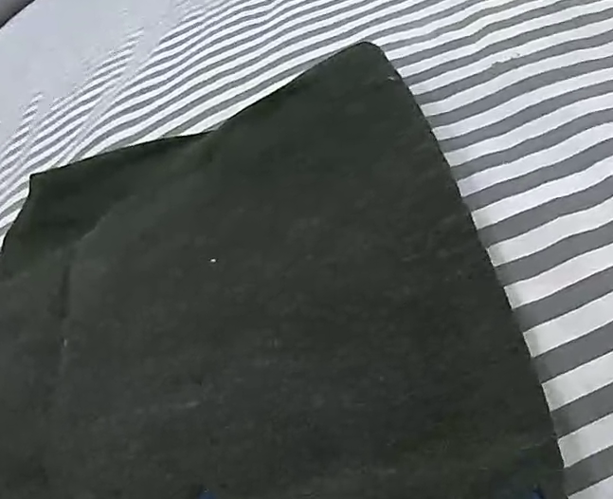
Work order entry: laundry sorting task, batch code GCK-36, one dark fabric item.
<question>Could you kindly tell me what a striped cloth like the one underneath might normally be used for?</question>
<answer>A cloth like that is normally used as a bed covering, such as a sheet.</answer>
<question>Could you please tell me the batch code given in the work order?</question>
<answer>The batch code is GCK-36.</answer>
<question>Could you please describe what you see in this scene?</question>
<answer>A piece of dark green or charcoal fabric lies across a cloth with grey and white stripes. The dark fabric fills much of the view, and the striped cloth shows above it and to its right.</answer>
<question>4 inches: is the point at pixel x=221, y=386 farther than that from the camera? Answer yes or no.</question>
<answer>Yes.</answer>
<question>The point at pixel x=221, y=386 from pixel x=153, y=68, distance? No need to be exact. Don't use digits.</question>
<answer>Eleven inches.</answer>
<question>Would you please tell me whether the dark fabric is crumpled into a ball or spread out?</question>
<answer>It is spread out mostly flat.</answer>
